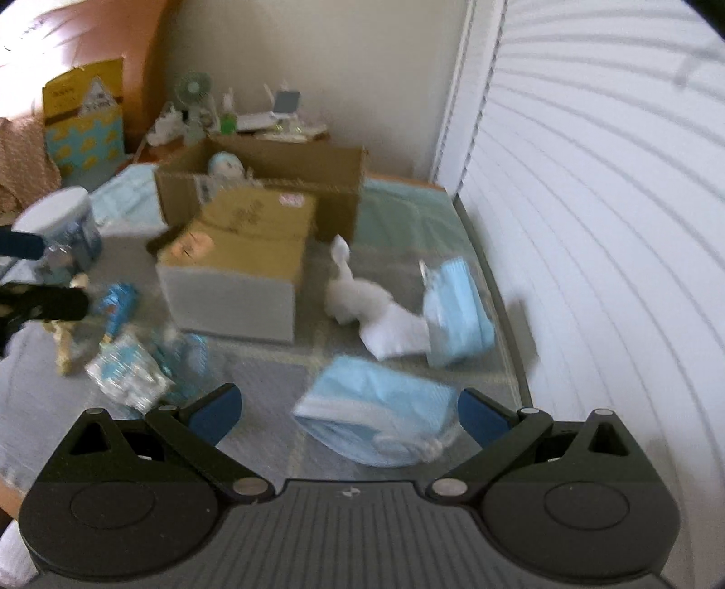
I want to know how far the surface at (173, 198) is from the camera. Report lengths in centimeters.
roughly 30.9 centimeters

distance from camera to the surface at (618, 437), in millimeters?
roughly 64 millimeters

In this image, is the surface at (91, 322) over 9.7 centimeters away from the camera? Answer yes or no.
yes

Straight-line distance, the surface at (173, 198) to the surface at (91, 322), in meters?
roughly 0.159 meters

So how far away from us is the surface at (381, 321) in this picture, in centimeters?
roughly 22.6 centimeters

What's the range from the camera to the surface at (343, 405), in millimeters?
roughly 174 millimeters

